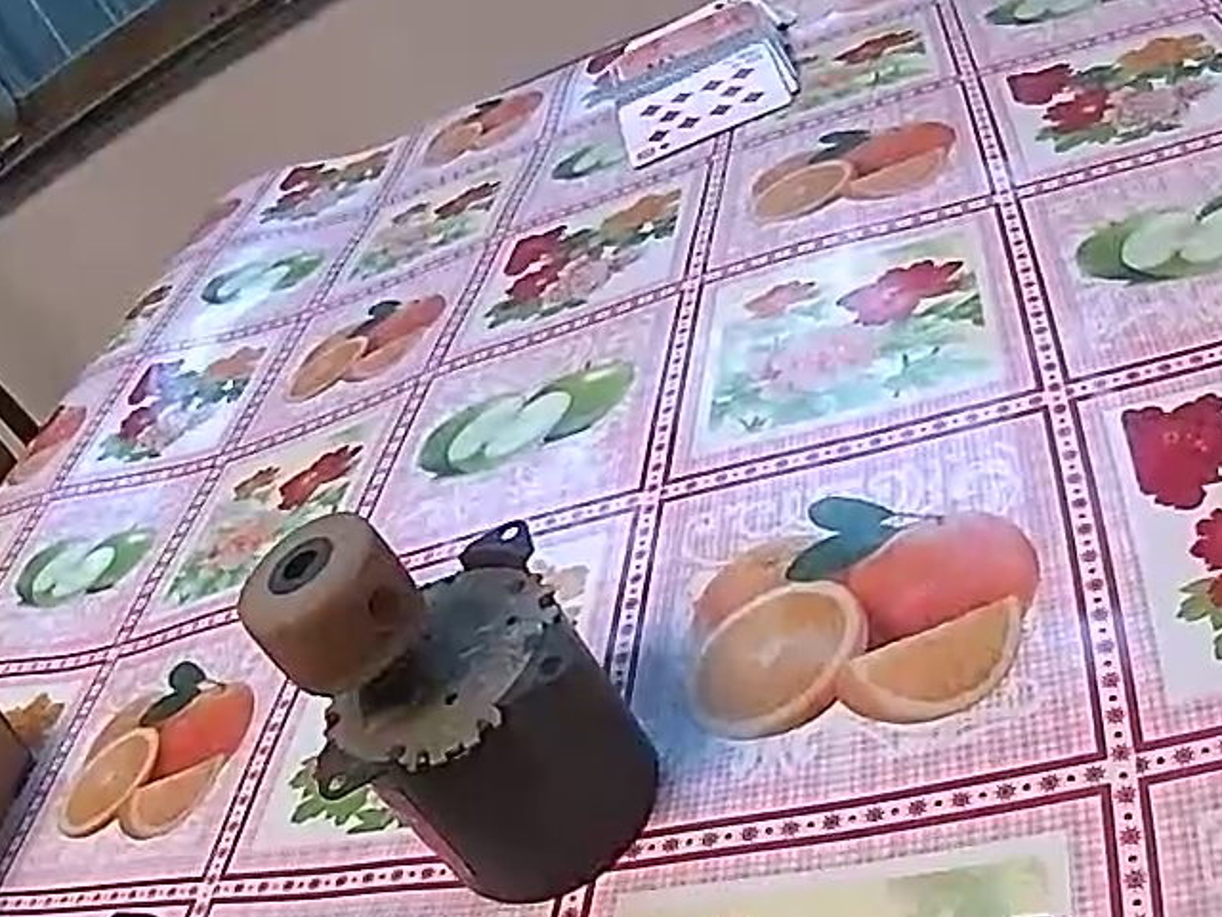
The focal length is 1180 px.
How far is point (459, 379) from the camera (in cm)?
47.2
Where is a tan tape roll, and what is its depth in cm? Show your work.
Position in the image: (327, 600)
Edge pixels: (265, 653), (395, 555)
Span in the image = √((395 - 265)² + (653 - 555)²) = 163 px
Actual span ≈ 3.2 cm
Distance from the camera = focal length · actual span / span in the image = 1180 · 3.2 / 163 = 23.2 cm
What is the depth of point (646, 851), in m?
0.261
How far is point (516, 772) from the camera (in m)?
0.237
